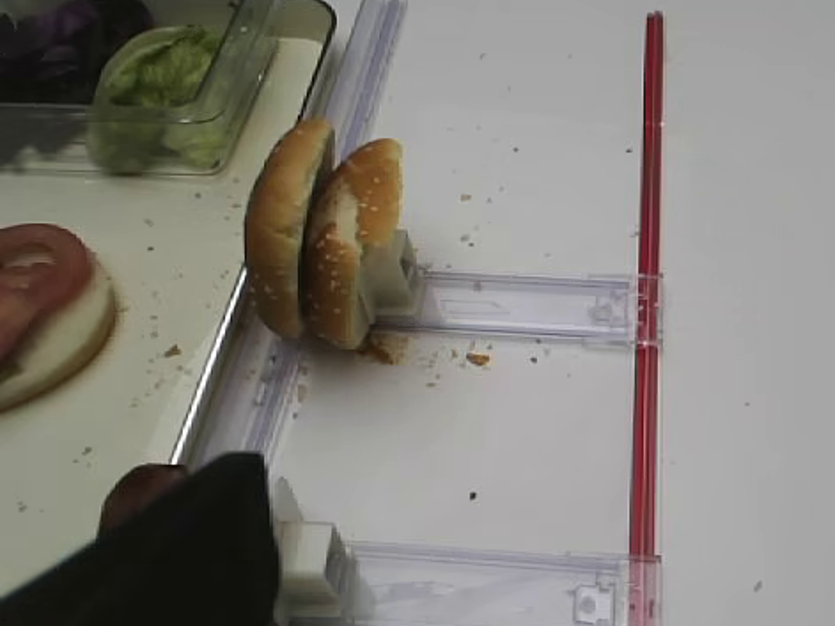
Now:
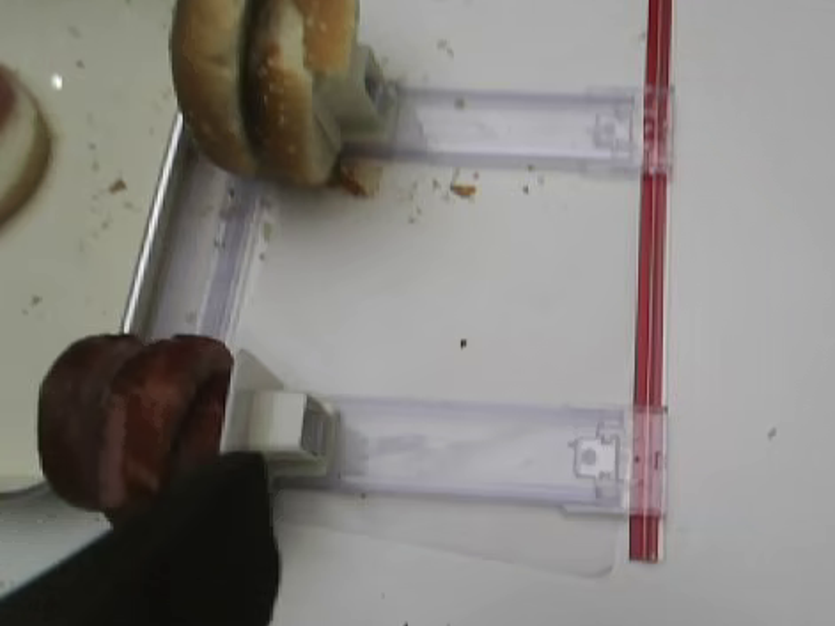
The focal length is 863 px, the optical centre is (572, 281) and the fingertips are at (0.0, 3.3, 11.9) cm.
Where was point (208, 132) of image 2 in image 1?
[268, 292]
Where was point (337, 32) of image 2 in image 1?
[385, 213]
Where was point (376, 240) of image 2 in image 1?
[398, 401]
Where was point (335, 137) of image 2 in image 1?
[370, 309]
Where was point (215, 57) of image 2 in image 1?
[284, 229]
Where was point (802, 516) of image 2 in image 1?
out of view
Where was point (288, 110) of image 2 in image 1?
[338, 276]
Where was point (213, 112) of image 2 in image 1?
[276, 274]
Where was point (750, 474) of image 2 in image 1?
[740, 624]
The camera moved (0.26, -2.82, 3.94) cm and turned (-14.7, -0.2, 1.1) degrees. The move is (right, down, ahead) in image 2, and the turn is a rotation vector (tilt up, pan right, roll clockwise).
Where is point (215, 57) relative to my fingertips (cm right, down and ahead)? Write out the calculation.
Same point in image 1: (284, 229)
Lens distortion: small
Without the rotation = (284, 229) rotated by (14.7, 0.2, -1.1) degrees = (270, 4)
Disparity in x = 270 − 215 = 55 px
Pixels from centre = 270 − 572 = -302 px
Depth = (focal length × move right − pixels from centre × move ahead) / disparity = (863 × 0.26 − (-302) × 3.94) / 55 = (224.38 − (-1189.88)) / 55 = 1414.26 / 55 = 25.7 cm
Right of the camera = (x − centre x) × depth / focal length = (215 − 572) × 25.7 / 863 = -10.6 cm
Down from the camera = (y − centre y) × depth / focal length = (57 − 281) × 25.7 / 863 = -6.7 cm
From the fingertips = (right, down, depth) − fingertips = (-10.6, -6.7, 25.7) − (0.0, 3.3, 11.9) = (-10.6, -10.0, 13.8) cm
If I closed now, would that point be between the fingertips? no
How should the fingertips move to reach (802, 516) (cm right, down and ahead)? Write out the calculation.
Same point in image 1: out of view, so can't triangulate
Estimated depth ≈ 29.8 cm
Right of the camera = (x − centre x) × depth / focal length = (802 − 572) × 29.8 / 863 = 7.9 cm
Down from the camera = (y − centre y) × depth / focal length = (516 − 281) × 29.8 / 863 = 8.1 cm
From the fingertips = (right, down, depth) − fingertips = (7.9, 8.1, 29.8) − (0.0, 3.3, 11.9) = (7.9, 4.8, 17.9) cm
If I closed now, would that point be between the fingertips? no
